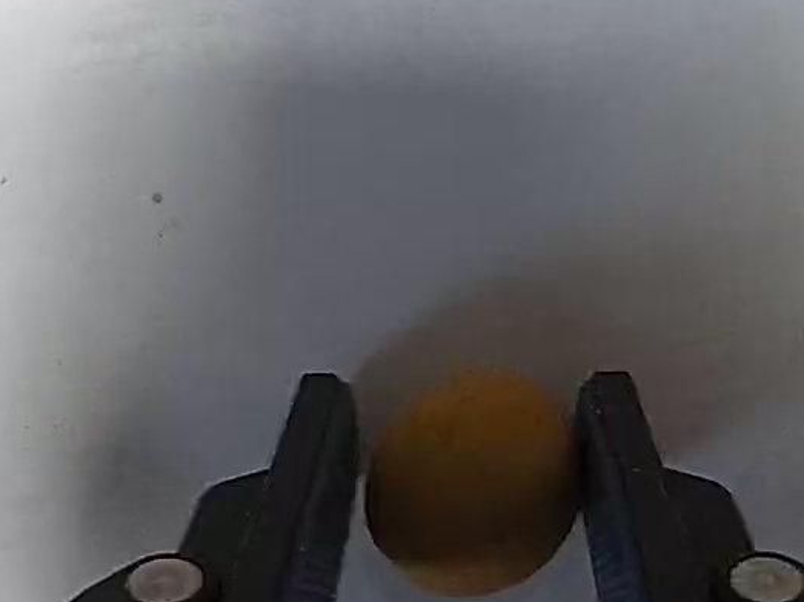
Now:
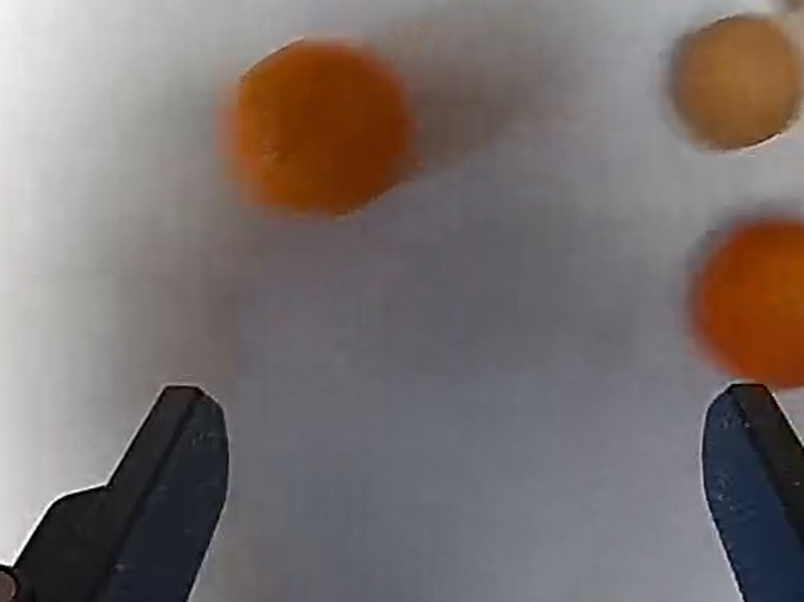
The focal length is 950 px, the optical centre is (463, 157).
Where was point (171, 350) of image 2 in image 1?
out of view
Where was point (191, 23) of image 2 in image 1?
[104, 436]
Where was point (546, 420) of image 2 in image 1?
out of view
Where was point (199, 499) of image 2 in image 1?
on the gripper
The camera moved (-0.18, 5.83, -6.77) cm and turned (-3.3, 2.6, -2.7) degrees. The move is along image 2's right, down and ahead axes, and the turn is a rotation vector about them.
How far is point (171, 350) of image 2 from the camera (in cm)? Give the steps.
Same point in image 1: out of view, so can't triangulate
Estimated depth: about 17.6 cm
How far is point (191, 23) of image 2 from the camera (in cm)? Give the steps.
Same point in image 1: (104, 436)
Lens distortion: too large to triangulate
Estimated depth: about 19.3 cm
